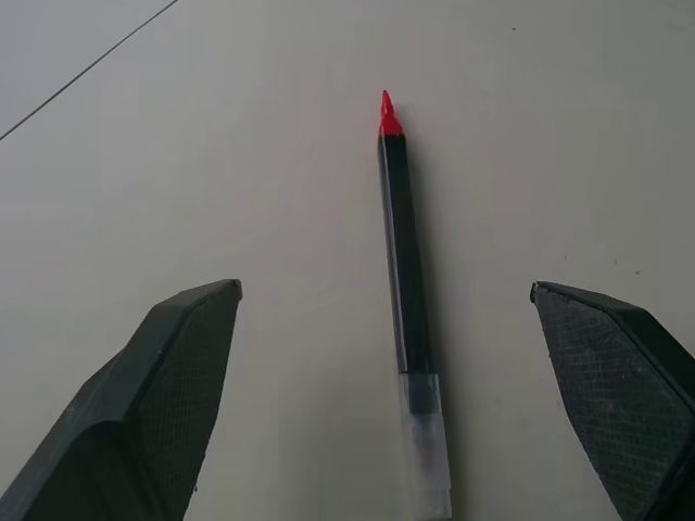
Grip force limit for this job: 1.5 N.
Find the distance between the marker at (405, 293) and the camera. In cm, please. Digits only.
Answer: 12.8
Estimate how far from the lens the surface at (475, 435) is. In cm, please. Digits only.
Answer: 11.4
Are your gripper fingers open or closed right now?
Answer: Your gripper fingers are open.
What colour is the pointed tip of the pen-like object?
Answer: The pointed tip is red.
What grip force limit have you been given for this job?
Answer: The grip force limit is 1.5 N.
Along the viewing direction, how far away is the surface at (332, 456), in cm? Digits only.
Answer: 11.0
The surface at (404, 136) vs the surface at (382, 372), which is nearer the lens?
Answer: surface at (382, 372)
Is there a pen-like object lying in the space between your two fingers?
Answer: Yes, there is.
